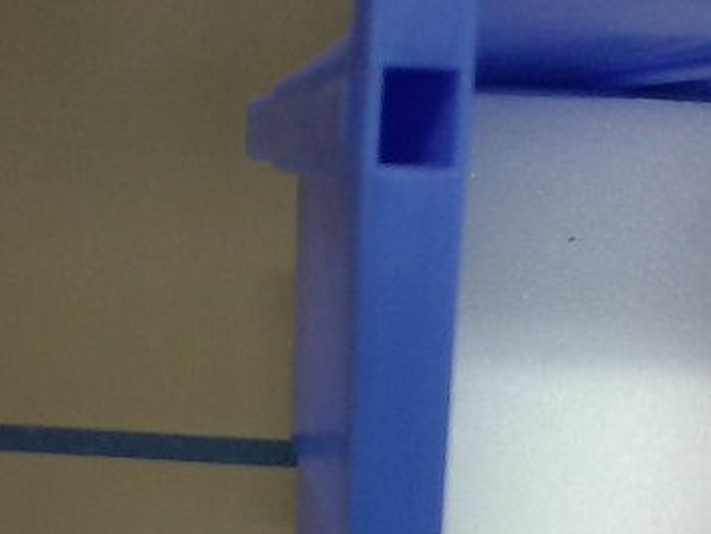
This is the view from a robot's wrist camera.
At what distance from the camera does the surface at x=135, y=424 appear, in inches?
around 12.7 in

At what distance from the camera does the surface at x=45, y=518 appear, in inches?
around 12.7 in

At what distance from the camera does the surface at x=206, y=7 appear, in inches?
around 12.4 in

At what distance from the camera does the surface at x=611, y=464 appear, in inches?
around 9.4 in

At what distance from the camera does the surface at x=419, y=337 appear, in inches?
around 4.1 in

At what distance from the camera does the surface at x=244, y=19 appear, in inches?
around 12.4 in

